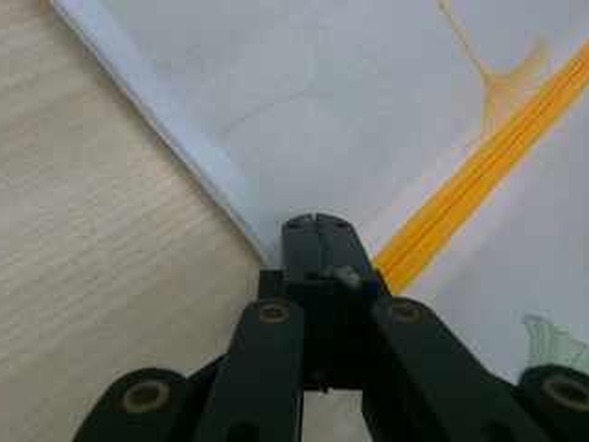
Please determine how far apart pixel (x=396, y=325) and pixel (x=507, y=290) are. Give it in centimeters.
9.0
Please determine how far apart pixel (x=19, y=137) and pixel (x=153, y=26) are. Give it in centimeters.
4.7
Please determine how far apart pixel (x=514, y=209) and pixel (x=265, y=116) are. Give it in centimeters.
9.3
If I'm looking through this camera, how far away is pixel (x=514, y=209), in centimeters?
14.2
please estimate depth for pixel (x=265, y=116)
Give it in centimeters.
11.7
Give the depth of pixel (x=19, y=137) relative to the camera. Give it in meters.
0.097
